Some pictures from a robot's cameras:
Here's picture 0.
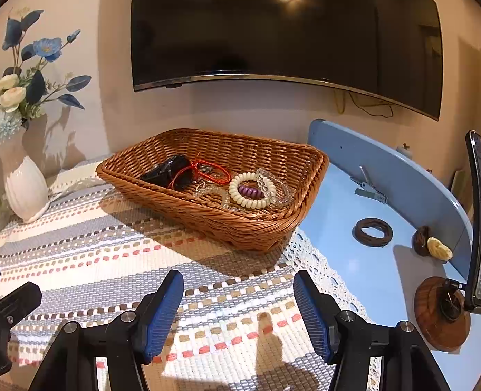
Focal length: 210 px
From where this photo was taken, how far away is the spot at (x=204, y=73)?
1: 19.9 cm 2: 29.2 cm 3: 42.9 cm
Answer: 2
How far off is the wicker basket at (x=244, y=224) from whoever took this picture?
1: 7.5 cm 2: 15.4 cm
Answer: 2
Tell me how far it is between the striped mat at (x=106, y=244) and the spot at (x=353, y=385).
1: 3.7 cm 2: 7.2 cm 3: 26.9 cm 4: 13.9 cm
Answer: 3
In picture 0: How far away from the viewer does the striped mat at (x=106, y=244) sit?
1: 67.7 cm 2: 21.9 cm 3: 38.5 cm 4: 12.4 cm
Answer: 2
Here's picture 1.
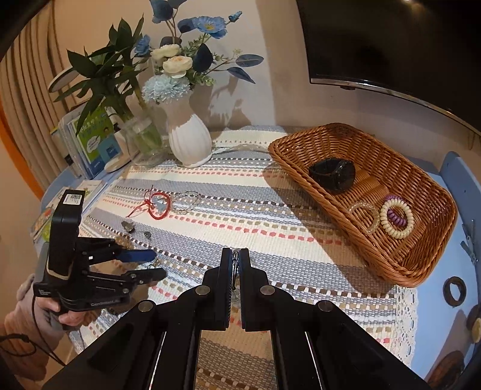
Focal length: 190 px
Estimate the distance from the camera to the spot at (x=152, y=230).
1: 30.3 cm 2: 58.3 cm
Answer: 1
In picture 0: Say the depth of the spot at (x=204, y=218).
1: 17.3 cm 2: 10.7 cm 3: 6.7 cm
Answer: 1
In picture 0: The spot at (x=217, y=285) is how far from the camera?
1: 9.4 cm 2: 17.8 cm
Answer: 2
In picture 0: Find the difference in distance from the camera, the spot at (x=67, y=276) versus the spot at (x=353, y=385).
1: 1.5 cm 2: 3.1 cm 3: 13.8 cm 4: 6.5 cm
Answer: 3
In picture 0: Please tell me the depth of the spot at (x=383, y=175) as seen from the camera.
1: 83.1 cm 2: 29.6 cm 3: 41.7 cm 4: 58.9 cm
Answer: 2
